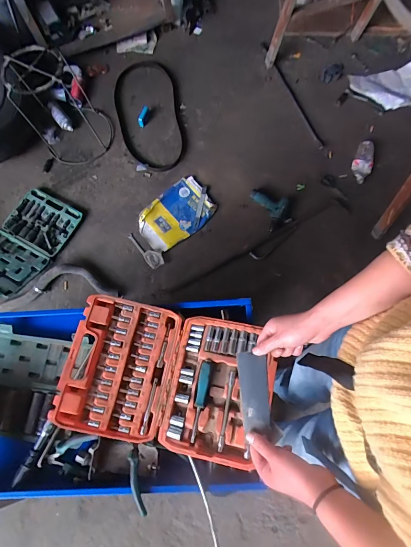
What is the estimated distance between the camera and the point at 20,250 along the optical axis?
1.356m

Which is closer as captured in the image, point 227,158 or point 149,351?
point 149,351

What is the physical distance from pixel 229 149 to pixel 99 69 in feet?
2.244

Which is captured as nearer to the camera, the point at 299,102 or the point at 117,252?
the point at 117,252

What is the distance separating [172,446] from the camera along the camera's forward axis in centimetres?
57.7

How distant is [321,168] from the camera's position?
1562mm

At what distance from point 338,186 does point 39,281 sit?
141.6 centimetres

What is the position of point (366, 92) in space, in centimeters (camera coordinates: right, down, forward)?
(82.0, -92.5, 164.9)

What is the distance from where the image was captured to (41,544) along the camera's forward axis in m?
1.149

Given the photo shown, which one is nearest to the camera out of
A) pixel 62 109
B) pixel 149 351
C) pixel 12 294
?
pixel 149 351

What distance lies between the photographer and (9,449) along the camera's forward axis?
0.623 m

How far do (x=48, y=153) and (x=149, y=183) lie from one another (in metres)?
0.465

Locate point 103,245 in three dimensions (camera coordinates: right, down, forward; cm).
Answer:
(-45.0, -12.5, 142.2)

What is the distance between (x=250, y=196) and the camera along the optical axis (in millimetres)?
1476

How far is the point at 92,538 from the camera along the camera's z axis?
1.153 metres

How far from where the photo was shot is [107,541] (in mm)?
1148

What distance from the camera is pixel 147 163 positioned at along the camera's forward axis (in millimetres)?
1458

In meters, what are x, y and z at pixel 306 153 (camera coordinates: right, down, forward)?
(0.490, -0.582, 1.563)

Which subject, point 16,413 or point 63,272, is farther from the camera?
point 63,272

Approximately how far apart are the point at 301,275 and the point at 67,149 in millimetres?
1181

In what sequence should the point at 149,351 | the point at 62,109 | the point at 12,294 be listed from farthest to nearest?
the point at 62,109
the point at 12,294
the point at 149,351

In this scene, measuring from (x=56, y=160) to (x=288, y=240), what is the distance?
1.095 m

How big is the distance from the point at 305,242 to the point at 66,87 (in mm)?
1239
